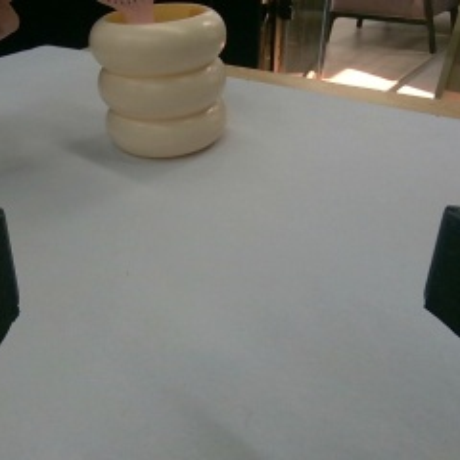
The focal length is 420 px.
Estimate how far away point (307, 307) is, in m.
0.203
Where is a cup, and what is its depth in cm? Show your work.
Pixel: (161, 87)
Edges: (98, 81), (225, 81)
Size in pixels = 225 - 98 = 127 px
Physical size ≈ 9.7 cm
Depth = focal length · physical size / size in pixels = 420 · 9.7 / 127 = 32.1 cm
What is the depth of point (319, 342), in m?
0.186
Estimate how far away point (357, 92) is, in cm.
48.1
